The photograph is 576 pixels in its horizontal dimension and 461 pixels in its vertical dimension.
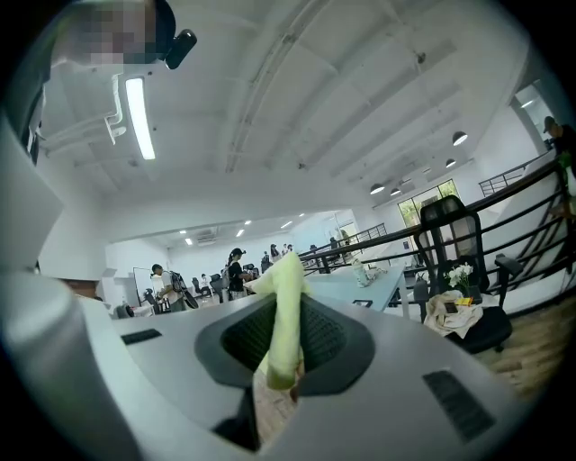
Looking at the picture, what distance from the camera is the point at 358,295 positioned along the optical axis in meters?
0.764

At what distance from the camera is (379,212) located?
5.875m

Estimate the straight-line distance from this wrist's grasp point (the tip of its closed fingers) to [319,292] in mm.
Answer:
1130

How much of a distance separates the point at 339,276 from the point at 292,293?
144.6 cm

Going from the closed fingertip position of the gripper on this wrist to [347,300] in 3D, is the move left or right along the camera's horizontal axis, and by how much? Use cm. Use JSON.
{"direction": "right", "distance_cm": 39.9}

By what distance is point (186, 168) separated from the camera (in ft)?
8.482

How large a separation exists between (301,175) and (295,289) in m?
4.653

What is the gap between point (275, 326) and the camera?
84 mm

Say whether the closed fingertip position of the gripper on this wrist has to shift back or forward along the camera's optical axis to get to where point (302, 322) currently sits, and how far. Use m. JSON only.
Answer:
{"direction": "back", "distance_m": 0.022}

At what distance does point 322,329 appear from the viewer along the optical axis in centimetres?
6.7

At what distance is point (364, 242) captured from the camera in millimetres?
1406

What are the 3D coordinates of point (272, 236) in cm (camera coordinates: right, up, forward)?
(-67.8, -52.8, 597.1)

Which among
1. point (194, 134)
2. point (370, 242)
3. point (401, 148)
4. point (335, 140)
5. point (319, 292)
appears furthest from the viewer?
point (401, 148)

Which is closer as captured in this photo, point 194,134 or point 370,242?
point 370,242

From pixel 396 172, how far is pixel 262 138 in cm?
620.9

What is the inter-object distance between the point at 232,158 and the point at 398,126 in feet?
16.431

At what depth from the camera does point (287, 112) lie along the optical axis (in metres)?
2.288

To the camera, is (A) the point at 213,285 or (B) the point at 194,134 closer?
(B) the point at 194,134

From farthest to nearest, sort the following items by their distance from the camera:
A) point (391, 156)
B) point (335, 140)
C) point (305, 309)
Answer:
point (391, 156) > point (335, 140) > point (305, 309)

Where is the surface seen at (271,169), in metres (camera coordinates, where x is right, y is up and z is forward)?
(-0.478, 1.638, 3.836)

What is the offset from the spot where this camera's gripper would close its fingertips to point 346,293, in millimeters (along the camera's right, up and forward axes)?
(436, -448, 754)

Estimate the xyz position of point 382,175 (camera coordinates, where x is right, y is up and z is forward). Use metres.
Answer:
(4.436, 2.317, 5.339)

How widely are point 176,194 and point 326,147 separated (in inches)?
162.98

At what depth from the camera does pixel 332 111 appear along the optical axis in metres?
2.500

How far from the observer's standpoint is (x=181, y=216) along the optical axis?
2369 millimetres

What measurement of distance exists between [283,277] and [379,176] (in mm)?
7235

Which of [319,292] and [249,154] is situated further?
[249,154]
